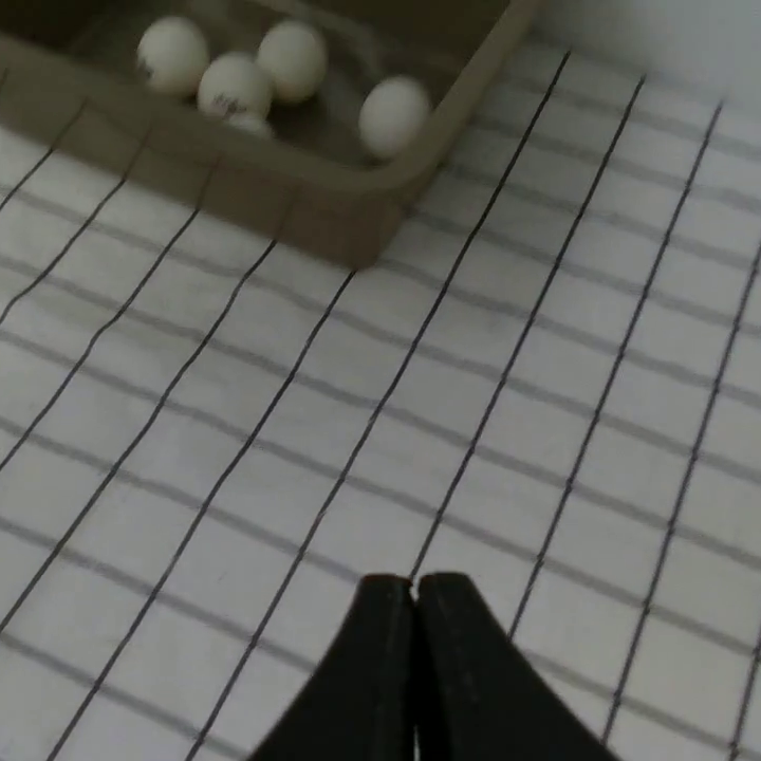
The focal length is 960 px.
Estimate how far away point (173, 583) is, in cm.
40.7
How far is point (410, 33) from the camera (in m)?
0.590
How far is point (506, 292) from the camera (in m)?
0.500
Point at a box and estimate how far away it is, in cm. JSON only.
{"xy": [280, 193], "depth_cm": 46.1}
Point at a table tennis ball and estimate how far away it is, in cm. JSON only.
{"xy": [294, 54], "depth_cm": 54.1}
